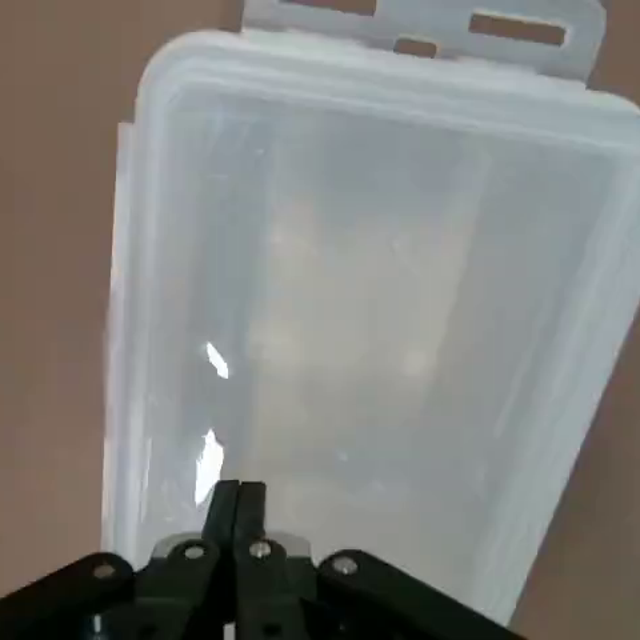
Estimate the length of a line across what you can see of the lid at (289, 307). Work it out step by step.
Real size ≈ 16.7 cm
Opposite edges: (113, 279), (613, 360)
Size in the image = √((613 - 113)² + (360 - 279)²) = 507 px
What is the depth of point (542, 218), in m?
0.212
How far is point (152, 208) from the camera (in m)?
0.165
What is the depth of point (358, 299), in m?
0.270
